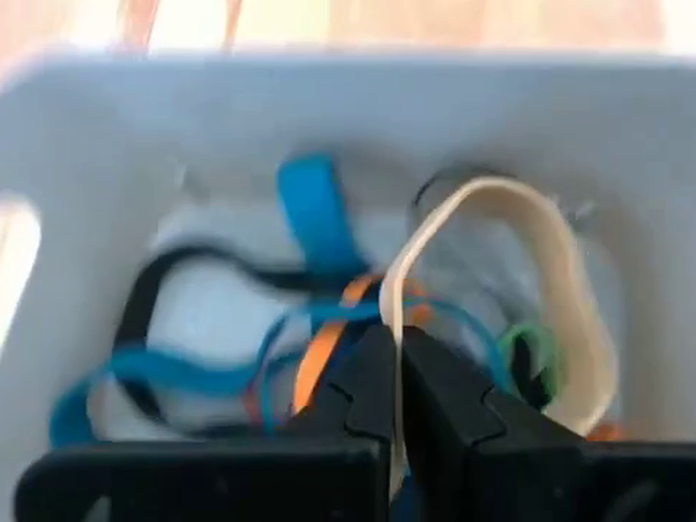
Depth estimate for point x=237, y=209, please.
7.3 in

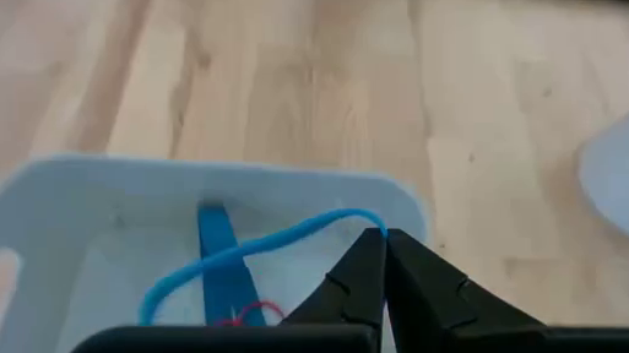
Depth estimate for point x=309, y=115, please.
12.1 in

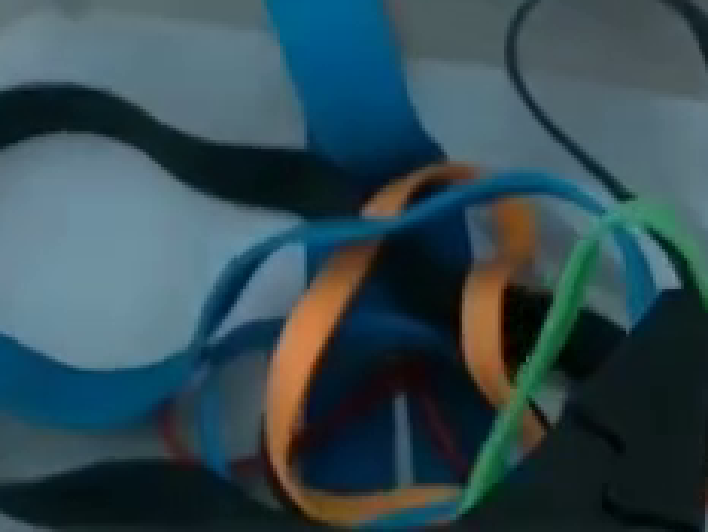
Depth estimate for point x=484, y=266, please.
6.1 in

